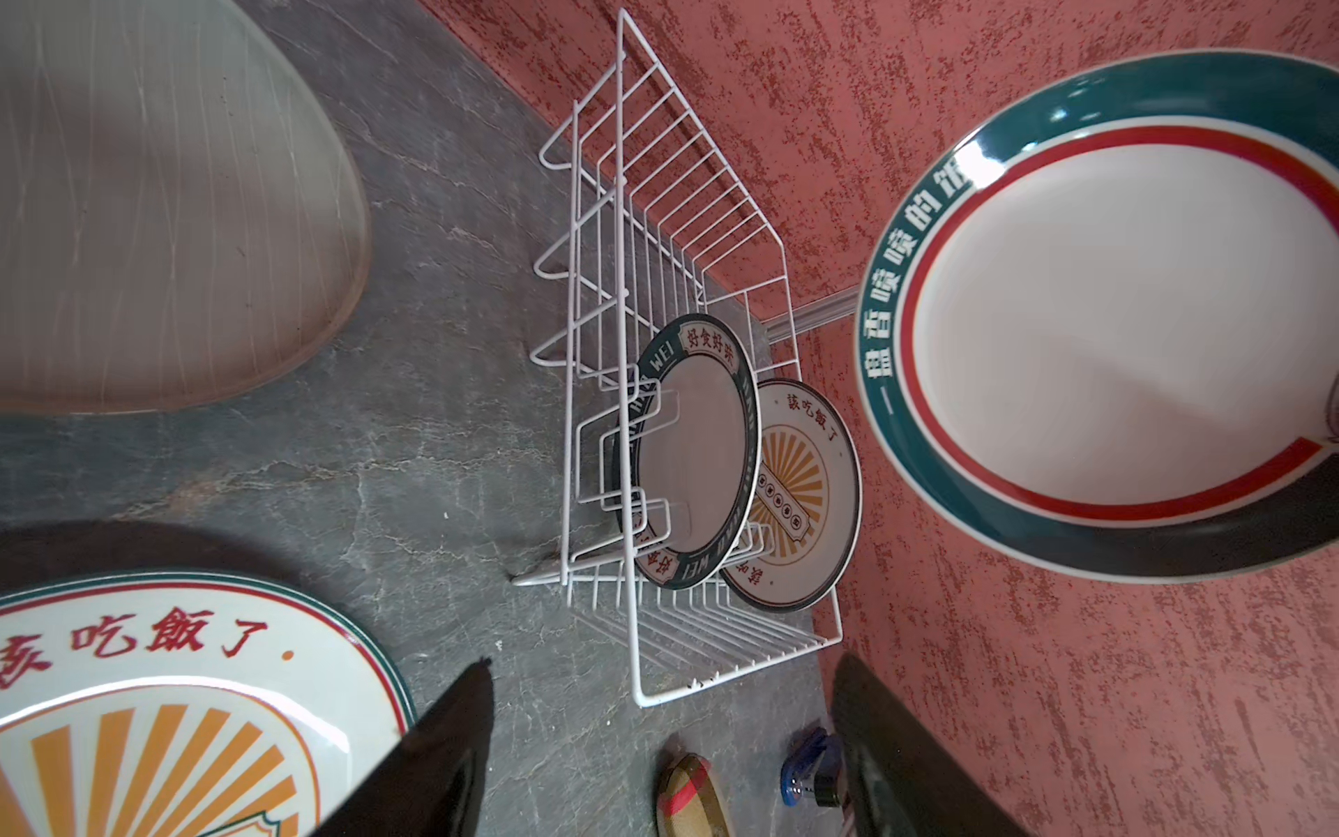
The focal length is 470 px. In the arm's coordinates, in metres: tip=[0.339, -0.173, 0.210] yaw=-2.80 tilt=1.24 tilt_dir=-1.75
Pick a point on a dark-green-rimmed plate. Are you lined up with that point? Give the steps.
Dark-green-rimmed plate: pixel (695, 450)
Spot straight below the gripper: (280, 685)
Gap right in the image ≈ 0.175 m
Gap up in the image ≈ 0.136 m
Image right, in the arm's axes = (cos(yaw), sin(yaw)) = (cos(-2.80), sin(-2.80)) = (-0.942, -0.335)
Image up, in the arm's axes = (-sin(yaw), cos(yaw)) = (0.335, -0.942)
Move = gap right · image right + gap up · image up = 0.175 · (-0.942, -0.335) + 0.136 · (0.335, -0.942) = (-0.119, -0.187) m
Target = tip + move = (0.339, -0.173) + (-0.119, -0.187) = (0.220, -0.360) m
Distance to move = √((-0.119)² + (-0.187)²) = 0.222 m
Lined up (within 0.02 m)? 0.222 ≥ 0.02, so no
